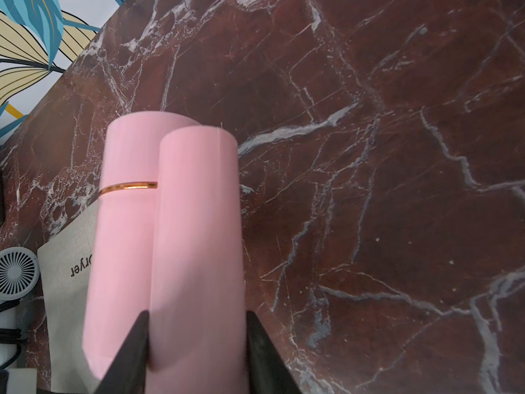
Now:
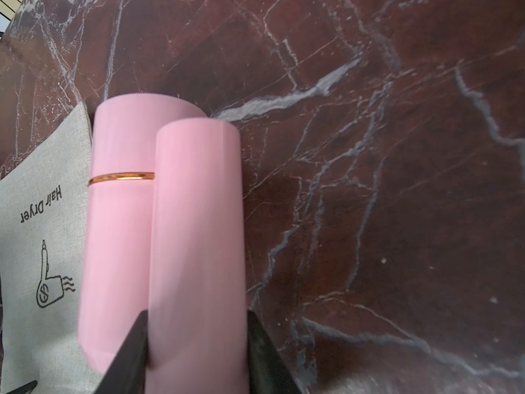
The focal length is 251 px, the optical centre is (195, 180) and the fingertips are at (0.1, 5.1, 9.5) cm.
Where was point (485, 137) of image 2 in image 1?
[440, 155]
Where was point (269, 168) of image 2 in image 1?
[293, 177]
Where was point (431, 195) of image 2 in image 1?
[407, 193]
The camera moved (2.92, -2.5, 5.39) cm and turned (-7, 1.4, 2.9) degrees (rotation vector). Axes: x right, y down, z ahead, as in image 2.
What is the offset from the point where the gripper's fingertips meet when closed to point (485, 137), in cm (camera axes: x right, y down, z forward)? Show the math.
In image 1: (440, 155)
Lens distortion: small
Without the rotation = (440, 155) rotated by (7, -1.4, -2.9) degrees = (431, 112)
Disparity in x = 431 - 485 = -54 px
Pixels from centre = 431 - 195 = 236 px
Depth = (focal length × move right - pixels from centre × move ahead) / disparity = (251 × 2.92 - 236 × 5.39) / (-54) = (732.92 - 1272.04) / (-54) = -539.12 / (-54) = 10.0 cm
Right of the camera = (x - centre x) × depth / focal length = (485 - 195) × 10.0 / 251 = 11.6 cm
Down from the camera = (y - centre y) × depth / focal length = (137 - 180) × 10.0 / 251 = -1.7 cm
Offset = (right, down, depth) - fingertips = (11.6, -1.7, 10.0) - (0.1, 5.1, 9.5) = (11.5, -6.8, 0.5) cm
Between the fingers? no
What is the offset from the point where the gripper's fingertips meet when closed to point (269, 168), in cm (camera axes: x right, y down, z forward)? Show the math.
In image 1: (293, 177)
Lens distortion: small
Without the rotation = (293, 177) rotated by (7, -1.4, -2.9) degrees = (286, 141)
Disparity in y = 141 - 168 = -27 px
Pixels from centre = 141 - 180 = -39 px
Depth = (focal length × move down - pixels from centre × move ahead) / disparity = (251 × (-2.5) - (-39) × 5.39) / (-27) = (-627.5 - (-210.21)) / (-27) = -417.29 / (-27) = 15.5 cm
Right of the camera = (x - centre x) × depth / focal length = (269 - 195) × 15.5 / 251 = 4.6 cm
Down from the camera = (y - centre y) × depth / focal length = (168 - 180) × 15.5 / 251 = -0.7 cm
Offset = (right, down, depth) - fingertips = (4.6, -0.7, 15.5) - (0.1, 5.1, 9.5) = (4.5, -5.8, 6.0) cm
Between the fingers? no
